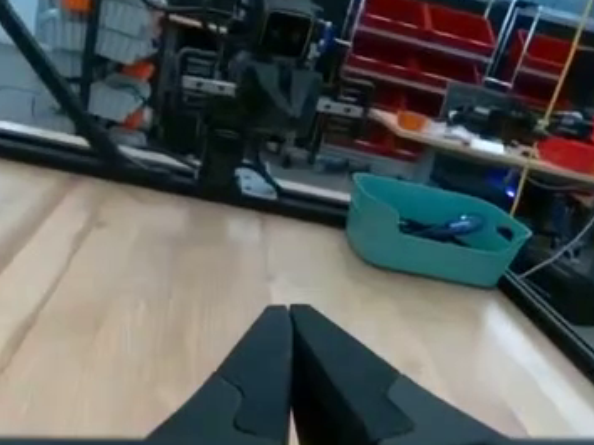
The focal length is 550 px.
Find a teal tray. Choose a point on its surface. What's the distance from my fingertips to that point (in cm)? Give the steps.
Where the fingertips would meet: at (287, 328), depth ≈ 10.9 cm
Teal tray: at (388, 247), depth ≈ 62.1 cm
Ahead = object depth - fingertip depth = 62.1 - 10.9 = 51.2 cm
Right of the fingertips ≈ 16.5 cm
Down from the fingertips ≈ -0.4 cm
Distance = √(ahead² + right² + down²) = √(51.2² + 16.5² + (-0.4)²) = 53.8 cm
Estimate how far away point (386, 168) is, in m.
3.360
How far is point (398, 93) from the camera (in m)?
3.485
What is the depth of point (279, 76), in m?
0.481
